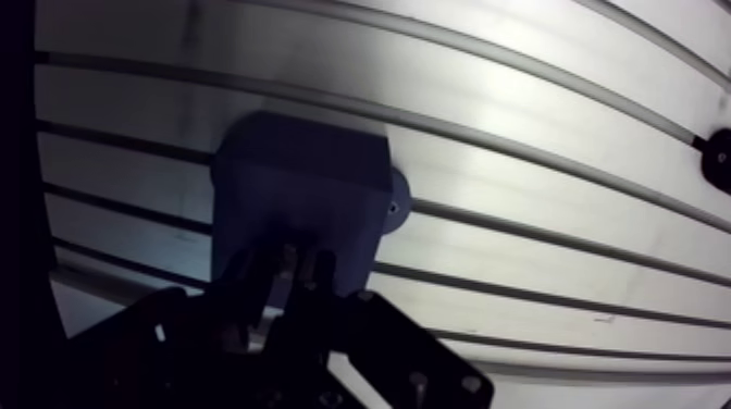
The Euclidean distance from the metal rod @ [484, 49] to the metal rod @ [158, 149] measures 206 mm.
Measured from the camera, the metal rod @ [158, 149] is 242 mm away.
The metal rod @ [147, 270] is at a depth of 287 mm.
